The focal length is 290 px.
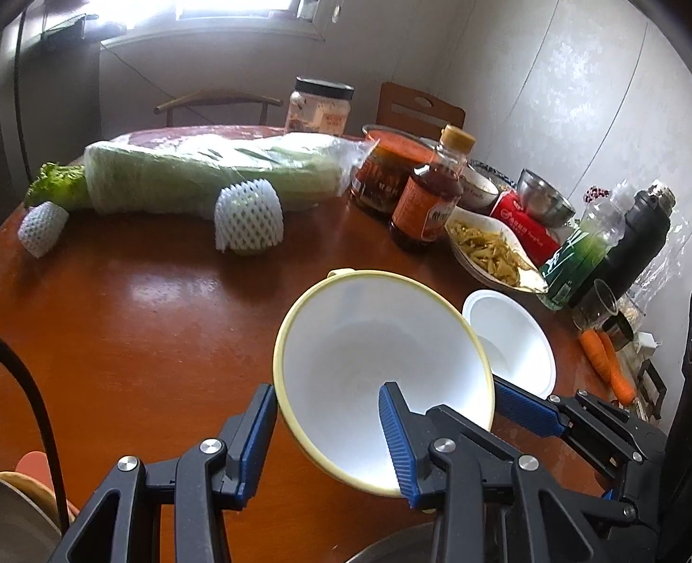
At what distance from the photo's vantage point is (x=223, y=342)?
19.4 cm

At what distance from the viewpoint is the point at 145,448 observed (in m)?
0.12

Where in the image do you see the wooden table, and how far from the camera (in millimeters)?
(145, 325), 181 millimeters

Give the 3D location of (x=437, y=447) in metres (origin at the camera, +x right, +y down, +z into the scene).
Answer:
(0.028, 0.047, 0.072)

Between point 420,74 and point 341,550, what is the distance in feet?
5.13

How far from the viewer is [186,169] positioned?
0.731 ft

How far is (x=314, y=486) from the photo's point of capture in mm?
143

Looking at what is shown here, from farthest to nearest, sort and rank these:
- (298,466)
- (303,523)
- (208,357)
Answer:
(208,357)
(298,466)
(303,523)

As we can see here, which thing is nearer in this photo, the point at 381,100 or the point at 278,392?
the point at 278,392

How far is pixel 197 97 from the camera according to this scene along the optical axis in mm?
845

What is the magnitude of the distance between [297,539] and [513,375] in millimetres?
232

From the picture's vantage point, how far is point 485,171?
1.985 ft

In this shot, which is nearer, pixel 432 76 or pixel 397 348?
pixel 397 348

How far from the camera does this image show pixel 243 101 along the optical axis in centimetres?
93.8

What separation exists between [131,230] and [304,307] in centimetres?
24.3

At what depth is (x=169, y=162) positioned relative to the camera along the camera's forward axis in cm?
21.7

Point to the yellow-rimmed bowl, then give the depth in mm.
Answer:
(381, 363), 161 mm

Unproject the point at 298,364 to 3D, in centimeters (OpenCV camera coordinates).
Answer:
(-2.2, 3.7, 12.7)

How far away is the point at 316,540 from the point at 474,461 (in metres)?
0.12
